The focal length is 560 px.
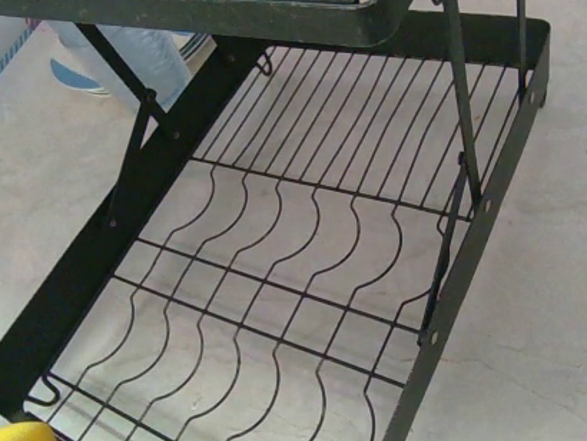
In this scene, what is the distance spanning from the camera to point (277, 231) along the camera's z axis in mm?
472

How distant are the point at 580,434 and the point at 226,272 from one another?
28.1 cm

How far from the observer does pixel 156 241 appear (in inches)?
20.19

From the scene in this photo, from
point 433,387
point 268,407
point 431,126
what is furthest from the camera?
point 431,126

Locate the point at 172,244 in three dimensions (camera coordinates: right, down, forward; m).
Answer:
(-0.107, 0.021, 0.505)

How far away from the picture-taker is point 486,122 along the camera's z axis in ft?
1.50

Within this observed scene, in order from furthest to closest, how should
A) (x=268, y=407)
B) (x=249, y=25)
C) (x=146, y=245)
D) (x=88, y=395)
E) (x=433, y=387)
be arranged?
(x=146, y=245)
(x=88, y=395)
(x=268, y=407)
(x=433, y=387)
(x=249, y=25)

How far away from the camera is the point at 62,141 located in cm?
65.4

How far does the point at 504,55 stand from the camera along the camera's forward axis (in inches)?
17.57

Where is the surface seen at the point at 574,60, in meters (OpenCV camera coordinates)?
(0.235, -0.134, 0.460)

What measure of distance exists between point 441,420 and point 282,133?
0.974 feet

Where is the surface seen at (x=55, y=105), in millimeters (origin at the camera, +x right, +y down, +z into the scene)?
(-287, -139, 699)

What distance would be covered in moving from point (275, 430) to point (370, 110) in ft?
0.94

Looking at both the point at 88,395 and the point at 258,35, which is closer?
the point at 258,35

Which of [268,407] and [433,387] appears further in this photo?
[268,407]

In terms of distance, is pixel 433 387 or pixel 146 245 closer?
pixel 433 387

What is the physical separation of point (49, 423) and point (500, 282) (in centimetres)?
36.2

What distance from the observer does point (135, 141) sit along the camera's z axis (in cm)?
47.2

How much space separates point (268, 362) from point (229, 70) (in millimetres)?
293

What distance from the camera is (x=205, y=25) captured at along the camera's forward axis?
0.24m

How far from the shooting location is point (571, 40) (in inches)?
18.59

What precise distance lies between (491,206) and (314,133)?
193 millimetres

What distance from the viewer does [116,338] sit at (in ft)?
1.54
